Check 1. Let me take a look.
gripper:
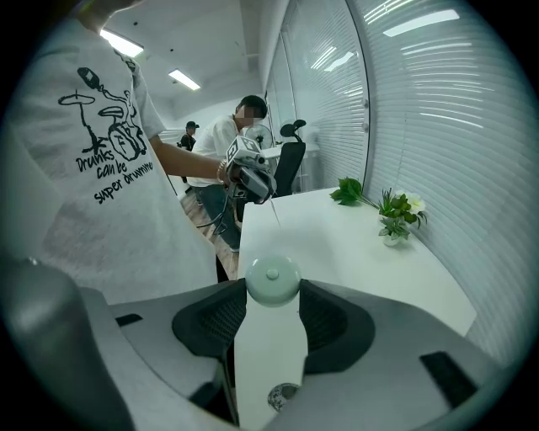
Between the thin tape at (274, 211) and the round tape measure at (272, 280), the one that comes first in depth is the round tape measure.
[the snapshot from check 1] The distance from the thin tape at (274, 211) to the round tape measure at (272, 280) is 493 millimetres.
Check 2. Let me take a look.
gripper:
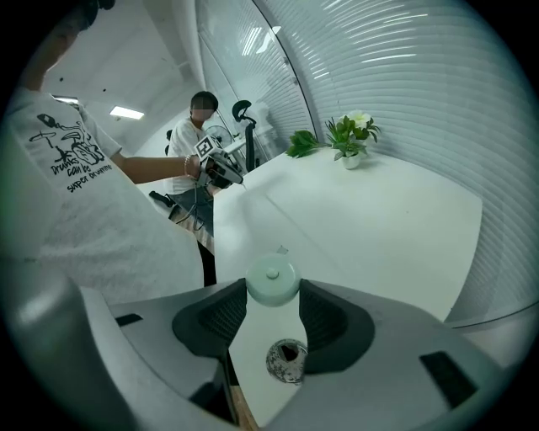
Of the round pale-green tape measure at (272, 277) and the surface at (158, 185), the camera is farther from the surface at (158, 185).
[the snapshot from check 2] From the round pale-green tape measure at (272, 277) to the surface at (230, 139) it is 3994 millimetres.
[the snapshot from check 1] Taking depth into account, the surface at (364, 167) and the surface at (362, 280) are 541 millimetres apart.
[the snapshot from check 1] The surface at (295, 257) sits 365 millimetres from the camera.
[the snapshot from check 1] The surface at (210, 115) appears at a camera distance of 3247 millimetres.
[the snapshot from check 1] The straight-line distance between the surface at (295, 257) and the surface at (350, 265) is 154 millimetres.
